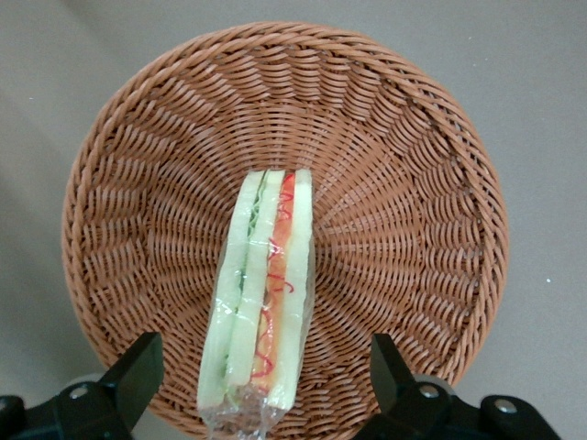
In three-dimensional space, how far apart are the spot at (303, 115) and the triangular white-bread sandwich at pixel (262, 303) in cm? Answer: 14.1 cm.
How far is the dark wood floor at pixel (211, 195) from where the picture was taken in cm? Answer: Not in view.
How far does the spot at (519, 84) lie from the point of view of this shot in cm? Answer: 25.6 cm.
Camera distance of the spot at (547, 166) in cm? Answer: 26.4 cm.
